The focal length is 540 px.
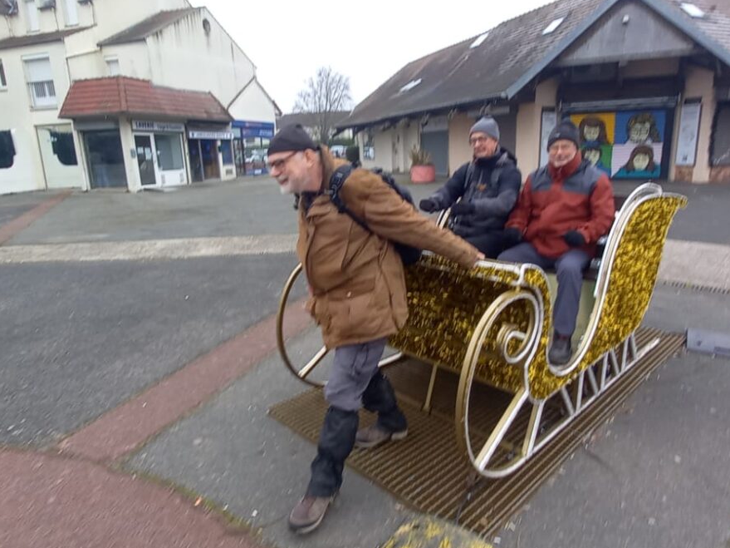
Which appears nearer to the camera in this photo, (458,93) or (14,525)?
(14,525)

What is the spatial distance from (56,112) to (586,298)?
997 inches

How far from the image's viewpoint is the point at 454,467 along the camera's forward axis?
269cm

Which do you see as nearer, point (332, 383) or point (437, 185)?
point (332, 383)

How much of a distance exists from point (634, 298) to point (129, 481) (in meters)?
3.06

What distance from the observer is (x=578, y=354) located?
2.86m

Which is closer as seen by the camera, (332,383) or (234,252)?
(332,383)

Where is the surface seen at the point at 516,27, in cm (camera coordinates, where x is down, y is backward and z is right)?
(-917, -1981, 566)

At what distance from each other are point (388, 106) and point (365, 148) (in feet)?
34.7

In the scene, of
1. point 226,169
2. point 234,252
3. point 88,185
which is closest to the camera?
point 234,252

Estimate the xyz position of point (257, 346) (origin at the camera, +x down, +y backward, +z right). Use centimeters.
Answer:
(59, -443, -89)

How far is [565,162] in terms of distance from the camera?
323 cm

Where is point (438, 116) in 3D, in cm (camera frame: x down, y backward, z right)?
(-619, -2106, 289)

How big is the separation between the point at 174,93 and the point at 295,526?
24156mm

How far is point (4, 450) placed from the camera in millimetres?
3041

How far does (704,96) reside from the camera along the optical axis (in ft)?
46.3

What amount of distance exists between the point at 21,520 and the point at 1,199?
21373 millimetres

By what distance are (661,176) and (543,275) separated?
15.5m

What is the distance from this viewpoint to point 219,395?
11.9 feet

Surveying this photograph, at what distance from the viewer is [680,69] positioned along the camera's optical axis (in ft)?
47.0

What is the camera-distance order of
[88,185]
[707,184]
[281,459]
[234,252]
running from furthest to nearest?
[88,185] > [707,184] > [234,252] > [281,459]

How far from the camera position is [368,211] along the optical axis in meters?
2.25

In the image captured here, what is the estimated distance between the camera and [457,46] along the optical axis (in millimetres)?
24384
